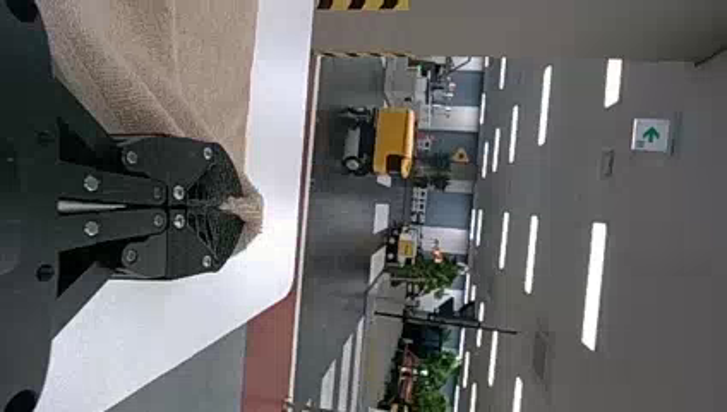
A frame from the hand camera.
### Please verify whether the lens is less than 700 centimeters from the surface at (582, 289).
yes

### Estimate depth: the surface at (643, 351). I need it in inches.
Close to 110.7 inches.

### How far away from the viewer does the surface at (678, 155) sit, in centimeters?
The surface at (678, 155) sits about 260.2 centimeters away.

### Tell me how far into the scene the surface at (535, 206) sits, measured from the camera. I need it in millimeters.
Somewhere near 6186 millimeters.

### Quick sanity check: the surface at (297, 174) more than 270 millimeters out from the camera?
yes

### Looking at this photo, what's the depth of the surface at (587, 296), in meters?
The surface at (587, 296) sits about 3.768 meters away.

